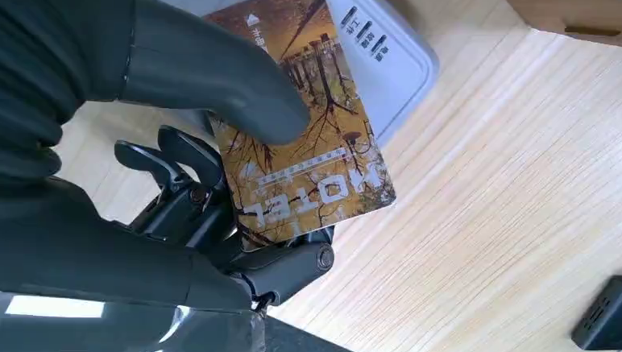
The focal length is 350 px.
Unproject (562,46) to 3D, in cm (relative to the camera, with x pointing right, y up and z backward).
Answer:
(15.5, 8.0, -21.7)

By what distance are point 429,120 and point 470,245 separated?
4.64 inches

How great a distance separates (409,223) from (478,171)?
6.0cm

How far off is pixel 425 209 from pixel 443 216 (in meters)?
0.017

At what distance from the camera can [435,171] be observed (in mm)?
243

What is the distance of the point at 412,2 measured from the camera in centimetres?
19.2

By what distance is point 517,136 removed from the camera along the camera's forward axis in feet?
0.794

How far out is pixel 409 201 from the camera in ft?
0.825

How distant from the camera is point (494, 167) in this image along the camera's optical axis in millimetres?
250

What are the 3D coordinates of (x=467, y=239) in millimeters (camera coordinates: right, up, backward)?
(123, -50, -277)

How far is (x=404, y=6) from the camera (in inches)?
7.58

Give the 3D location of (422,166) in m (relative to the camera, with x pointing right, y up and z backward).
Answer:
(0.076, 0.007, -0.240)

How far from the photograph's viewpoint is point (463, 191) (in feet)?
0.836

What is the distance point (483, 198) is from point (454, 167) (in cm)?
4.0

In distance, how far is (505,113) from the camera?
23.3cm

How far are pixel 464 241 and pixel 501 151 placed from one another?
0.252 feet

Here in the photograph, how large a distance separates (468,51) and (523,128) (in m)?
0.072

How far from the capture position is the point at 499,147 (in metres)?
0.244
